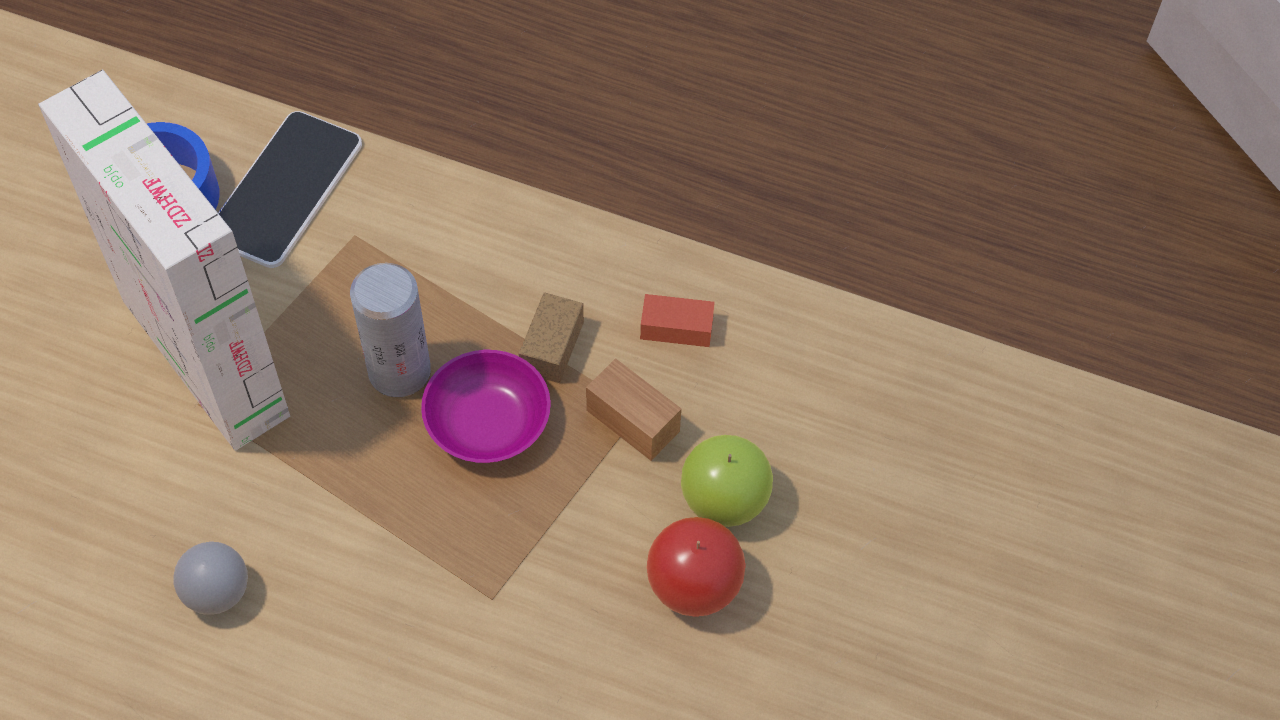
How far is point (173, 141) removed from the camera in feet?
5.381

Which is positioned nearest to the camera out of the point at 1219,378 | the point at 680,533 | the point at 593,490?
the point at 680,533

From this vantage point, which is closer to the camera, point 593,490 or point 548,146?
point 593,490

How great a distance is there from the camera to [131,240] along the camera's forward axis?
1344 millimetres

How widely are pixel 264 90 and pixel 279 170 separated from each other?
37.28 inches

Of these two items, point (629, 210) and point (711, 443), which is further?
point (629, 210)

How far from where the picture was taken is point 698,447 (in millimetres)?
1470

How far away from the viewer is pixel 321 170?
166.0cm

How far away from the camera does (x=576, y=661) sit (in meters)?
1.436

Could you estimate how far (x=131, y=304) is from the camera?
1555 millimetres

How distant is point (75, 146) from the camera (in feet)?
4.381

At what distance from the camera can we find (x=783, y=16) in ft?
8.673

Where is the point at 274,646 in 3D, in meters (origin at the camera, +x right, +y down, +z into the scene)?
(-0.286, 0.224, 1.439)

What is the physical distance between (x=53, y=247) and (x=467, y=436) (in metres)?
0.420

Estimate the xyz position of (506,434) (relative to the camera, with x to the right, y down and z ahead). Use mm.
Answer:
(-111, 62, 1530)

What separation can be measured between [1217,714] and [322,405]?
2.502ft

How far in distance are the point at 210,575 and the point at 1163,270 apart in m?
1.475
